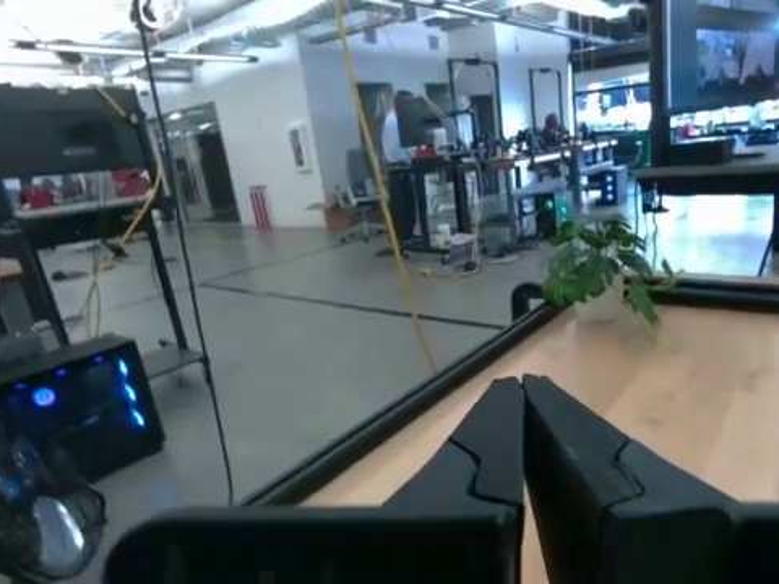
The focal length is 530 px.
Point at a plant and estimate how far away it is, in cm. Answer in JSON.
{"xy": [601, 249], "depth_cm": 65.7}
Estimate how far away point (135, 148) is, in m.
2.025
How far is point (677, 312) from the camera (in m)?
0.685
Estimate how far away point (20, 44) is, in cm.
375.4
